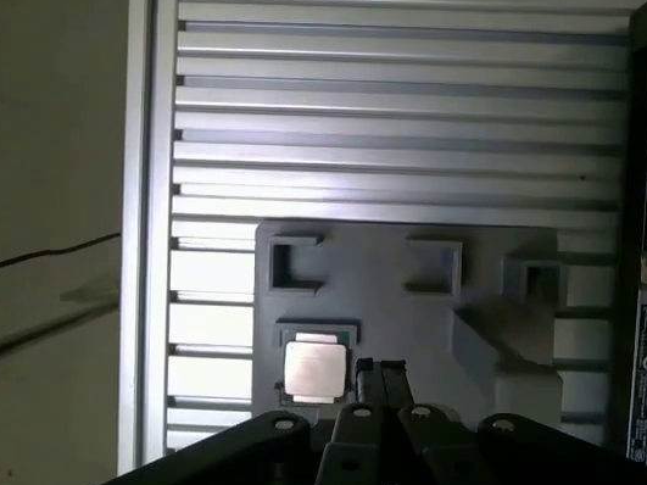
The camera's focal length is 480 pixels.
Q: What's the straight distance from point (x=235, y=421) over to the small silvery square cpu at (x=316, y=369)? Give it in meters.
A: Roughly 0.081 meters
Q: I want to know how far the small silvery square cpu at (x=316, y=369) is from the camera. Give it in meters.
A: Roughly 0.336 meters
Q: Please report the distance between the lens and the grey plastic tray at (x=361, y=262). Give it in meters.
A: Roughly 0.346 meters
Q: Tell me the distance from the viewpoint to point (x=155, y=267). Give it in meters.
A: Roughly 0.361 meters
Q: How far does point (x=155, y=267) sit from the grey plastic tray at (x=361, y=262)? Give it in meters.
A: Roughly 0.152 meters
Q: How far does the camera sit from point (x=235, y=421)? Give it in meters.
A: Roughly 0.364 meters
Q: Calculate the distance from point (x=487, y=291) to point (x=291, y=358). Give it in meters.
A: Roughly 0.147 meters
